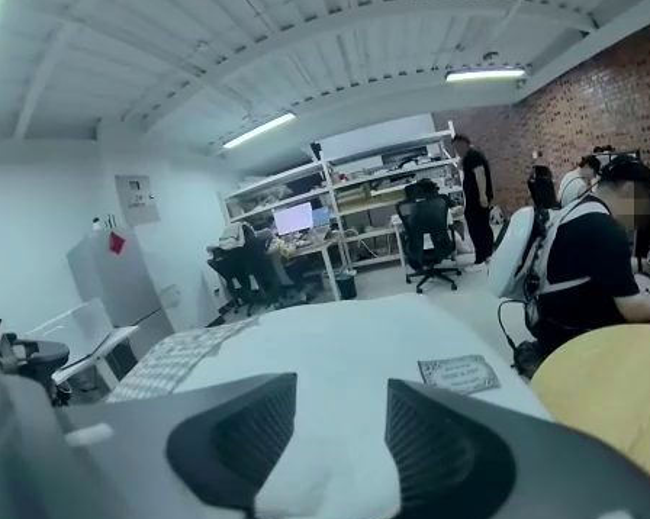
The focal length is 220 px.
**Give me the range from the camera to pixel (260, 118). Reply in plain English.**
The camera depth at pixel (260, 118) is 3.38 metres.

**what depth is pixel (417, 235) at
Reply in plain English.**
From the viewpoint of this photo, pixel (417, 235) is 2.16 metres away.

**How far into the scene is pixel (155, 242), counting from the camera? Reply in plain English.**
In camera coordinates, pixel (155, 242) has a depth of 2.29 metres.

